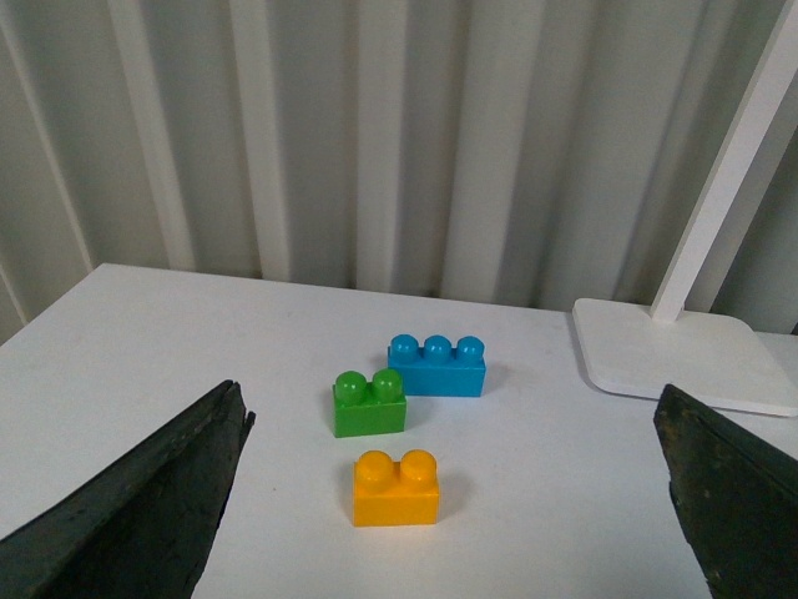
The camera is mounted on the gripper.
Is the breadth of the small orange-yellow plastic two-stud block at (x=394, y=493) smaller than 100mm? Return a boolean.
True
